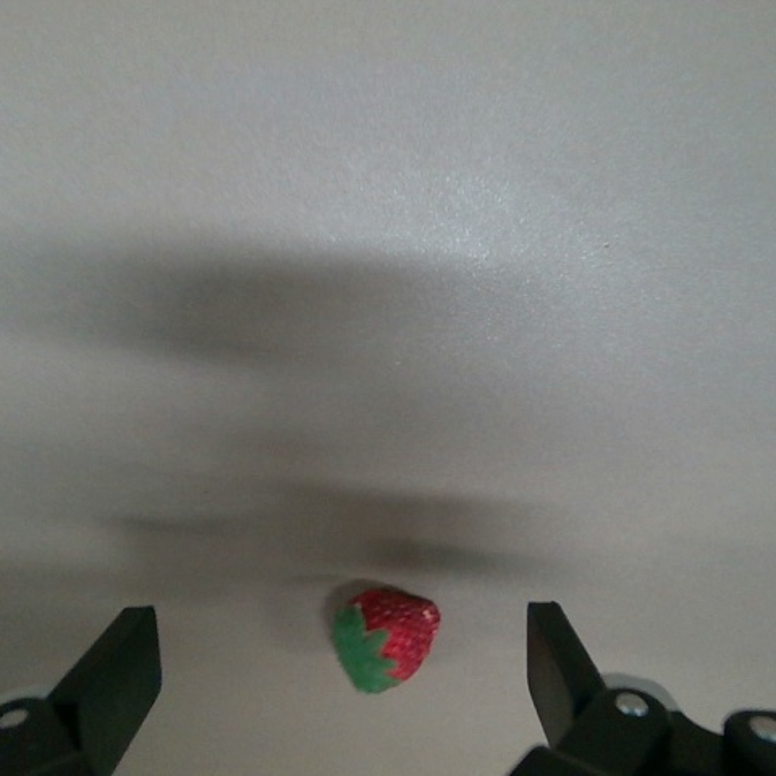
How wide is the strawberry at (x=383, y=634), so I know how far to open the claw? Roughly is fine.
Approximately 4 cm

